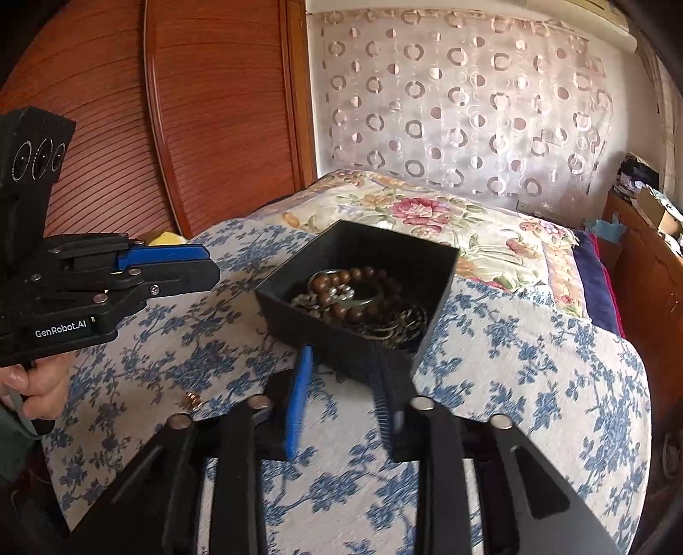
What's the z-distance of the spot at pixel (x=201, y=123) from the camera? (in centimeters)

73.0 centimetres.

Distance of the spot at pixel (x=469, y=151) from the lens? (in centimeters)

156.6 centimetres.

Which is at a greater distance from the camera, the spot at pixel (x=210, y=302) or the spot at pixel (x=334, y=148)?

The spot at pixel (x=334, y=148).

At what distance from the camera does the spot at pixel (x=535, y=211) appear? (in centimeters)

152.3 centimetres.

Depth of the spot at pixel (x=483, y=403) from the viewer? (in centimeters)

16.3 centimetres.

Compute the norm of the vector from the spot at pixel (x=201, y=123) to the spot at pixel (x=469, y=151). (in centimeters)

172.1 centimetres.

